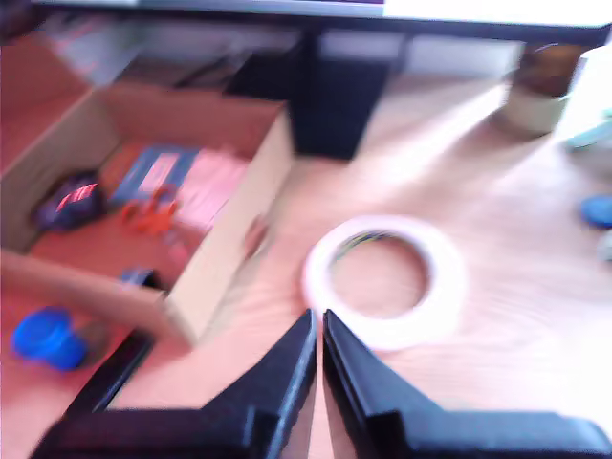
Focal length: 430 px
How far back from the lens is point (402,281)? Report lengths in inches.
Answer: 13
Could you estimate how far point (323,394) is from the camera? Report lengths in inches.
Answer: 11
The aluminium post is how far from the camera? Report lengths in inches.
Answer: Not in frame.
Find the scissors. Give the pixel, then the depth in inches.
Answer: (148,213), 16 inches
